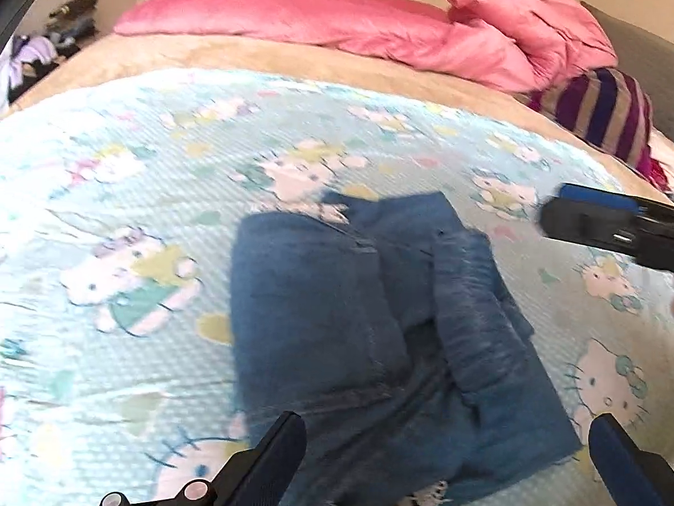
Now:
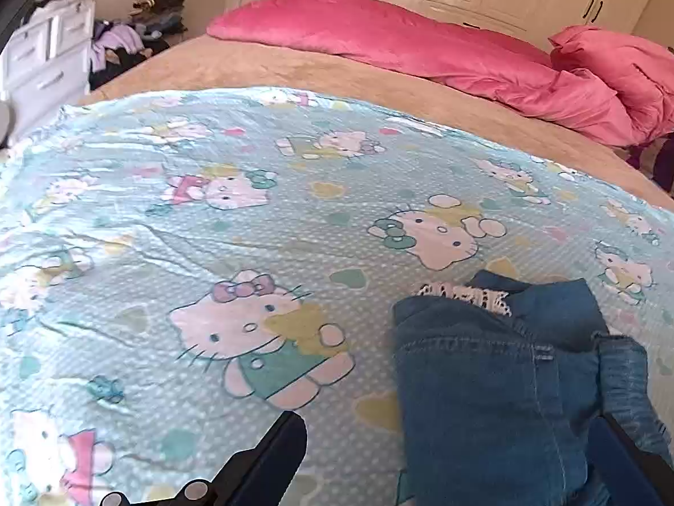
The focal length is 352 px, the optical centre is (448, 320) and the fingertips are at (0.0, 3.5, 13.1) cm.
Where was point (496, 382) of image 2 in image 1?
[309, 275]
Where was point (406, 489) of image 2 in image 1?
[239, 397]
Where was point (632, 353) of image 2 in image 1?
[469, 239]
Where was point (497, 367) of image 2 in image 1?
[312, 262]
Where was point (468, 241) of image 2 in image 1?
[326, 174]
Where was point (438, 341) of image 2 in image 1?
[258, 248]
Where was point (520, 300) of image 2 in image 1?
[362, 212]
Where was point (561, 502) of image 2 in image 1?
[381, 390]
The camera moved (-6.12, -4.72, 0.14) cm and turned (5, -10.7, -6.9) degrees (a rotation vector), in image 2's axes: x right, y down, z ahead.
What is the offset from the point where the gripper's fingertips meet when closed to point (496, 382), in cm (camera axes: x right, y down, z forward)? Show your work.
Same point in image 1: (309, 275)
Lens distortion: small
Corrected for the turn = (309, 275) rotated by (-5, 10.7, 6.9) degrees = (385, 296)
Parallax in x = 385 - 496 = -111 px
Pixels from centre = 385 - 448 = -63 px
Depth = (focal length × move right - pixels from centre × move ahead) / parallax = (352 × (-6.12) - (-63) × 0.14) / (-111) = (-2154.24 - (-8.82)) / (-111) = -2145.42 / (-111) = 19.3 cm
Right of the camera = (x - centre x) × depth / focal length = (496 - 448) × 19.3 / 352 = 2.6 cm
Down from the camera = (y - centre y) × depth / focal length = (382 - 320) × 19.3 / 352 = 3.4 cm
From the fingertips = (right, down, depth) - fingertips = (2.6, 3.4, 19.3) - (0.0, 3.5, 13.1) = (2.6, -0.1, 6.2) cm
Between the fingers? no
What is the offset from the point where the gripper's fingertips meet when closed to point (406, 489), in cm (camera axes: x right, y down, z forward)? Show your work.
Same point in image 1: (239, 397)
Lens distortion: too large to triangulate
Depth ≈ 17.4 cm
Right of the camera ≈ -2.3 cm
Down from the camera ≈ 9.2 cm
From the fingertips = (right, down, depth) - fingertips = (-2.3, 9.2, 17.4) - (0.0, 3.5, 13.1) = (-2.3, 5.7, 4.3) cm
Between the fingers? no
